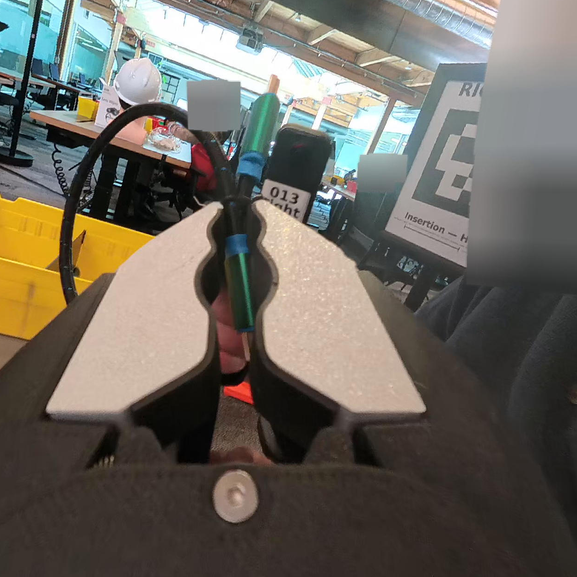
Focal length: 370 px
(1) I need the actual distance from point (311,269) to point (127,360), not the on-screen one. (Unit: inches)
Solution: It's about 1.9 inches.
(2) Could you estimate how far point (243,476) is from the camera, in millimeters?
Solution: I'd say 55 millimeters.
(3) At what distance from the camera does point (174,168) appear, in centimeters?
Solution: Around 175.3 centimeters.
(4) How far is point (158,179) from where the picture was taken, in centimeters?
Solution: Around 299.6 centimeters.
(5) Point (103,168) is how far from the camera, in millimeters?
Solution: Point (103,168) sits about 1663 millimeters away.
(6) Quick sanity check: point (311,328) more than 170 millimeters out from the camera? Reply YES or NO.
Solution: NO
